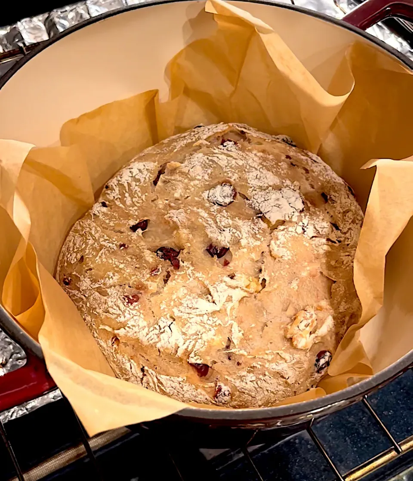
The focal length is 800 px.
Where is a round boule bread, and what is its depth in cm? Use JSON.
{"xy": [217, 268], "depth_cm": 52.2}
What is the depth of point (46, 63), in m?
0.538
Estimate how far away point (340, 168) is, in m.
0.599
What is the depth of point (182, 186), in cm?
55.5
